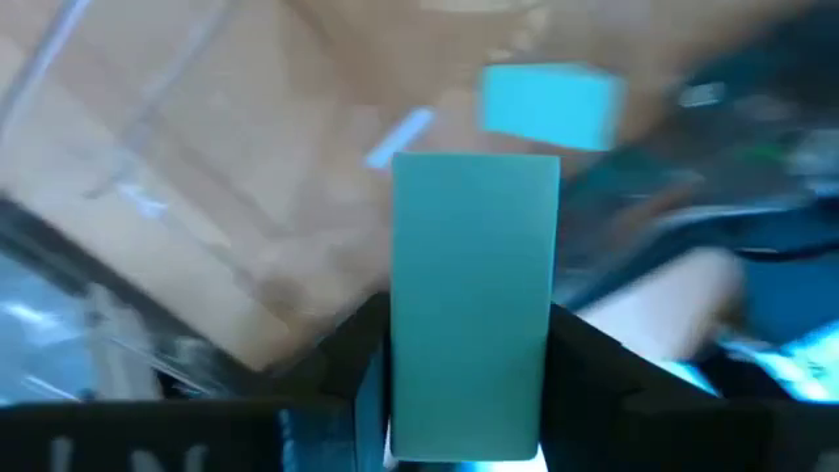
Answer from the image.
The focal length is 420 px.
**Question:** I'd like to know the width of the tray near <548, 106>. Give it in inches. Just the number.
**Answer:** 1.4

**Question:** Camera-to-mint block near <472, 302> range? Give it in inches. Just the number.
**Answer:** 3.0

